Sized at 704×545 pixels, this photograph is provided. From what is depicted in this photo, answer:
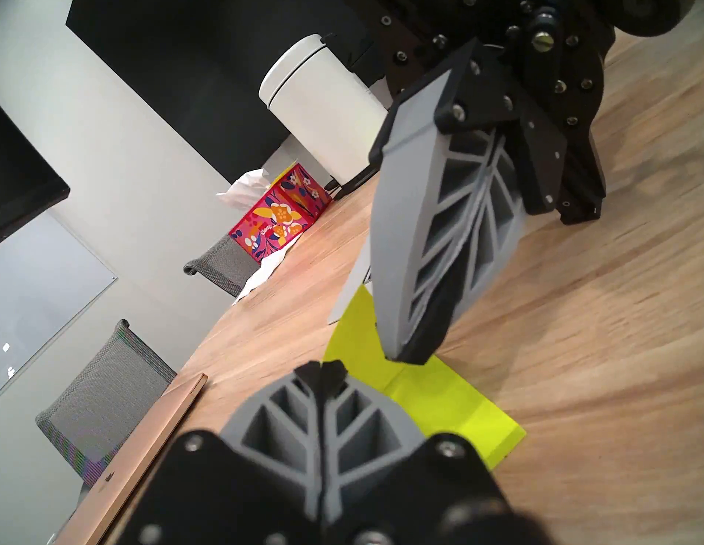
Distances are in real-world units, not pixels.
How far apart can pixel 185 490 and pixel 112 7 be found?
1.534m

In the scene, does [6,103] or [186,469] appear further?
[6,103]

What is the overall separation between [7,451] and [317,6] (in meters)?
2.409

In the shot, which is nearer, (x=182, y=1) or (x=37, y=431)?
(x=182, y=1)

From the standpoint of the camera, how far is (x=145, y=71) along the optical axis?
43.84 inches

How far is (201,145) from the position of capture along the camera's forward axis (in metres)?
1.243

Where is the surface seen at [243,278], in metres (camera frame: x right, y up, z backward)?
(-0.282, -0.015, -0.924)

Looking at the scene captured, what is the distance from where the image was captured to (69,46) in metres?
1.918

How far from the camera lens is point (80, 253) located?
2.045 meters

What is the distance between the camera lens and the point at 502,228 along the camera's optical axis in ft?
0.363

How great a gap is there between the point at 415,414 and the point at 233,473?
0.278 ft

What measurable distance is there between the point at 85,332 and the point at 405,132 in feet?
8.013

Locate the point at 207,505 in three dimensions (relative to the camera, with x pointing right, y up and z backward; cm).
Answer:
(-2.5, -4.2, -5.8)

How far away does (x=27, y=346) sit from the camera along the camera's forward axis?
1.654 meters

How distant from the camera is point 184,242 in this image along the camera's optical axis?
95.32 inches

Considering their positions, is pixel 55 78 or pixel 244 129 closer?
pixel 244 129

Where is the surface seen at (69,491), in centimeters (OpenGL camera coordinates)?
(-148.9, -117.7, -152.6)

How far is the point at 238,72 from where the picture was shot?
3.439 feet

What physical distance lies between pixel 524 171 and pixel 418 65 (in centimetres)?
5.7

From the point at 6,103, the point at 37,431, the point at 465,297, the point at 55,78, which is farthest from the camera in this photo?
the point at 55,78

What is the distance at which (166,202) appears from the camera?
7.751ft

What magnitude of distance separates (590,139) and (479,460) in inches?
5.01

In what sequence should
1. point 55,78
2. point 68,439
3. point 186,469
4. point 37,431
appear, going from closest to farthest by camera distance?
point 186,469 → point 68,439 → point 37,431 → point 55,78
